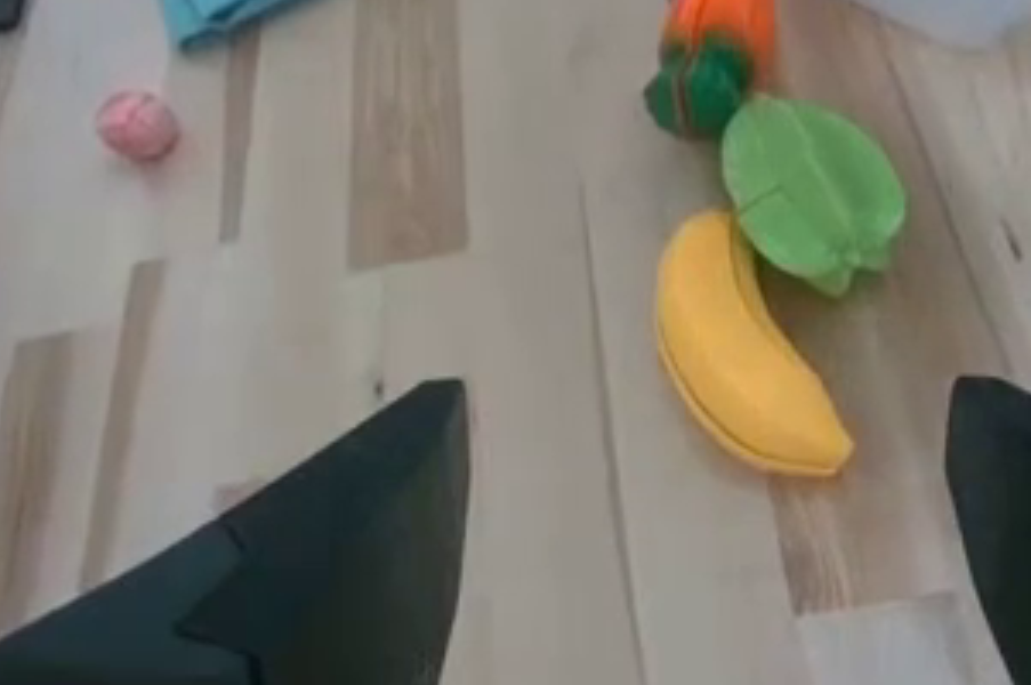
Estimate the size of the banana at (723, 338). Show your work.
Physical span ≈ 8.1 cm
Opposite edges: (672, 240), (795, 473)
Span in pixels = √((795 − 672)² + (473 − 240)²) = 263 px
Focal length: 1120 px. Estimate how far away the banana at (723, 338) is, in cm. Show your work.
Distance = focal length × physical span / span in pixels = 1120 × 8.1 / 263 = 34.5 cm
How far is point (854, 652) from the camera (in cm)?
30.0
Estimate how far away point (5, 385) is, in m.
0.405
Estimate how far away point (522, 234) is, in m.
0.400
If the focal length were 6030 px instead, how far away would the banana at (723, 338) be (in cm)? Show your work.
Distance = focal length × physical span / span in pixels = 6030 × 8.1 / 263 = 185.7 cm
